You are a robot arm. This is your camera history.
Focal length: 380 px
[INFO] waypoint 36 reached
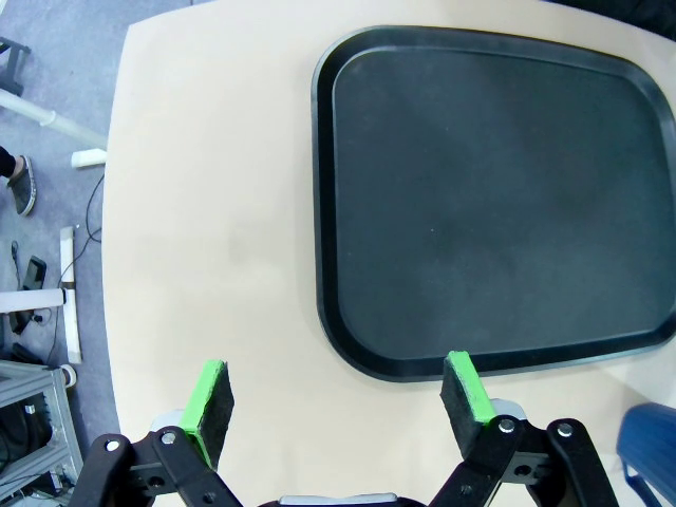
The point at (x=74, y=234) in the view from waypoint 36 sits 1143 mm from the camera.
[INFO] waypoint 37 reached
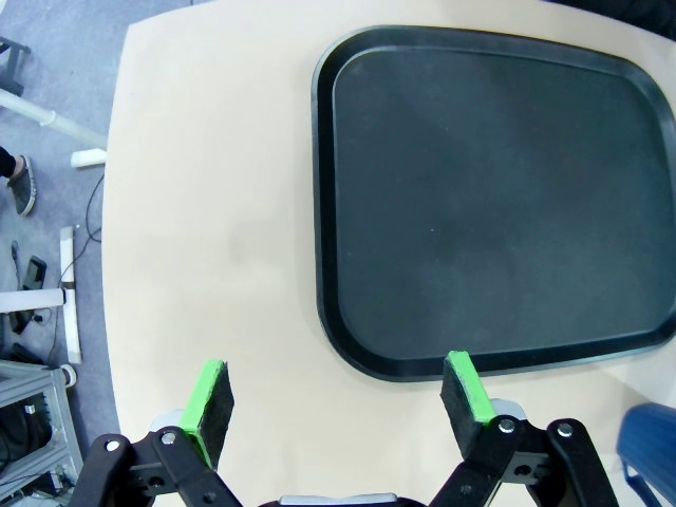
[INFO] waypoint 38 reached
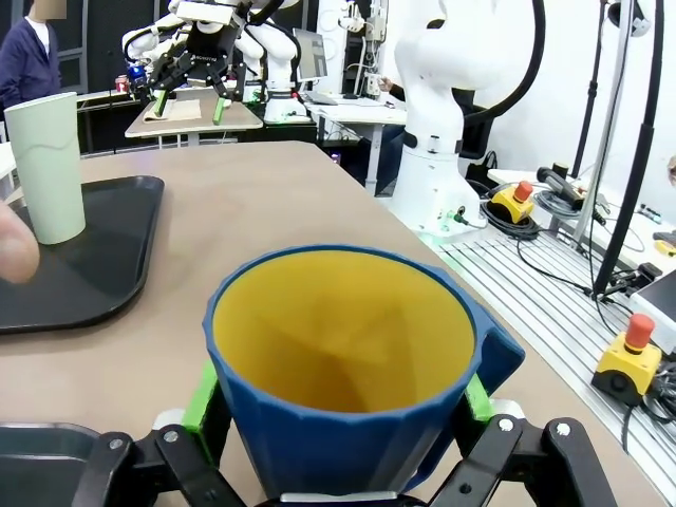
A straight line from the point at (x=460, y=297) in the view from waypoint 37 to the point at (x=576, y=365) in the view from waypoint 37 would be 113 mm long.
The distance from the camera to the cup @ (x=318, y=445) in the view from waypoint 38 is 77 mm.
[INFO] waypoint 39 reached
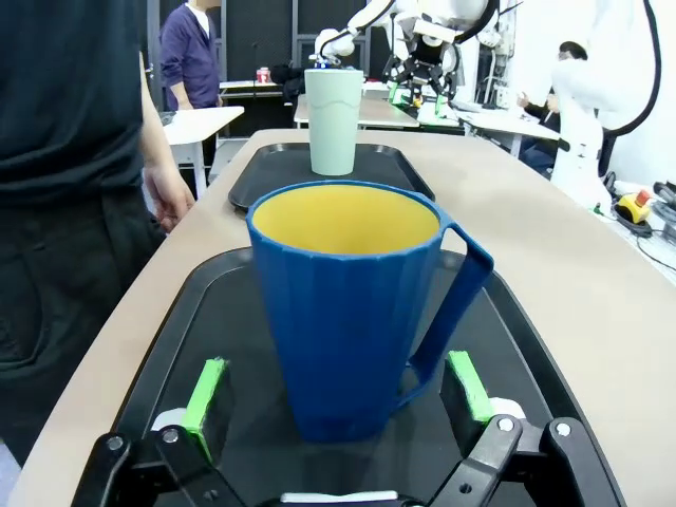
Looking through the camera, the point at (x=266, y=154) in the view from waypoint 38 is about 685 mm away.
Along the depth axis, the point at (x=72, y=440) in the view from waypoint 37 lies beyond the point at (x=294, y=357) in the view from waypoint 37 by 758 mm.
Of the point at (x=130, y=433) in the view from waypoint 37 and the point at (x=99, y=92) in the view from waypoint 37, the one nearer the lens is the point at (x=130, y=433) in the view from waypoint 37.
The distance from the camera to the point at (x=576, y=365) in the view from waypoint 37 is 247 mm.
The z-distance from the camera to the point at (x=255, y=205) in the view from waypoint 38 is 467 mm.
